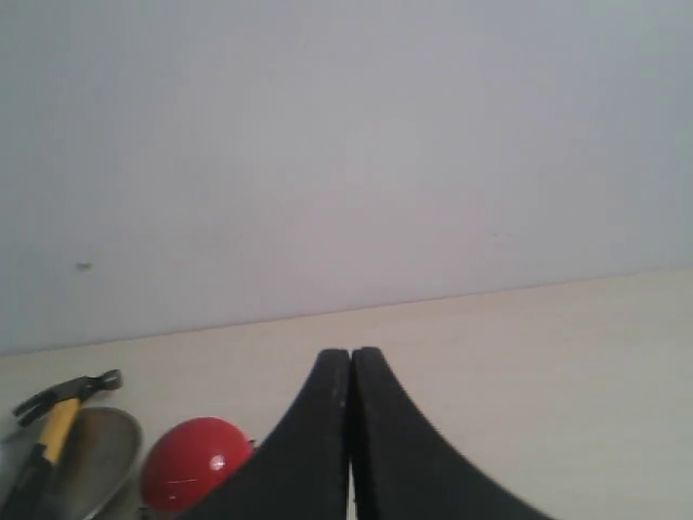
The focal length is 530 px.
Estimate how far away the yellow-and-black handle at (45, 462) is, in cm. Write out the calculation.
Physical span ≈ 2.7 cm
Edges: (30, 454), (55, 467)
Apparent span = √((55 − 30)² + (467 − 454)²) = 28 px
Depth = focal length × physical span ÷ apparent span = 530 × 2.7 ÷ 28 = 51.1 cm
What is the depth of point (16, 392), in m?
0.700
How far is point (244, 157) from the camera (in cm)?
64.4
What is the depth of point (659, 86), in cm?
56.7
